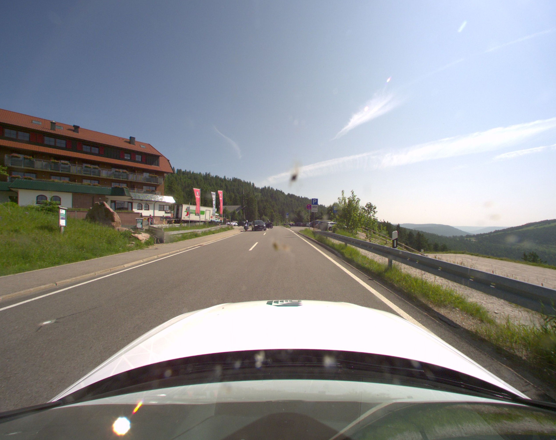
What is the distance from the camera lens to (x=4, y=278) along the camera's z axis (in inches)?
229

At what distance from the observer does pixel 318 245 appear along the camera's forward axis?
41.0ft

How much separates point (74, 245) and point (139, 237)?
11.7ft

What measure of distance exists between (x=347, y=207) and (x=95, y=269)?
20.1 metres

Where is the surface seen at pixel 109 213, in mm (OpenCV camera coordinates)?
(-12502, -459, 16166)

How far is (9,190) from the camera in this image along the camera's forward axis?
2952 cm

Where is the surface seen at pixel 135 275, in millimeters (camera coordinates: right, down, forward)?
(-4118, 1586, 6289)

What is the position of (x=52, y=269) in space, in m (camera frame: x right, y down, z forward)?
(-7.03, 1.53, 6.82)

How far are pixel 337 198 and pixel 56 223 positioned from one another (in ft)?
71.2

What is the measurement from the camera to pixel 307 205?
75.9 feet

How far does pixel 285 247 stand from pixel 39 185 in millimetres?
36428

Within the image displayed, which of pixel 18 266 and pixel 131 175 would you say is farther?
pixel 131 175

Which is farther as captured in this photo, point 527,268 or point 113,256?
point 527,268

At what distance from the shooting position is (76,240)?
1000cm

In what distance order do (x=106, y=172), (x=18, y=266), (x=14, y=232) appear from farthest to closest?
(x=106, y=172), (x=14, y=232), (x=18, y=266)

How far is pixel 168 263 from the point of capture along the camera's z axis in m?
8.08

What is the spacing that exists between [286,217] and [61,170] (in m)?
40.2

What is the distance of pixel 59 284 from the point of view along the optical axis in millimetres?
5516

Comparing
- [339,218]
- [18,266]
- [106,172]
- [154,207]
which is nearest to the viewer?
[18,266]

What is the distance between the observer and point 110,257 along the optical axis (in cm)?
912

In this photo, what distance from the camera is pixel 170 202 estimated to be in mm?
45923

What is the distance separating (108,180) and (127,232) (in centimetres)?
3532

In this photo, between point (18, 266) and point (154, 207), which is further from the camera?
point (154, 207)
